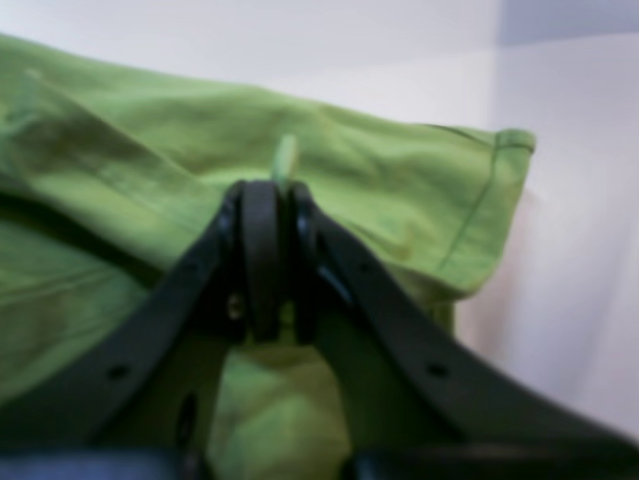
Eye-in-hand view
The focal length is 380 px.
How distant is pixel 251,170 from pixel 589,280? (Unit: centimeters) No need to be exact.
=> 19 cm
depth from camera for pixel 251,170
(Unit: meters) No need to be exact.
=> 0.15 m
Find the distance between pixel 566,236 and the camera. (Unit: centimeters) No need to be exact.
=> 22 cm
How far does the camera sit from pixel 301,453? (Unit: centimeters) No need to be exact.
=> 13 cm
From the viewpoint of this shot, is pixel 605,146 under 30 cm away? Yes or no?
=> Yes
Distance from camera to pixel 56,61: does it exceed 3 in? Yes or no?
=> Yes
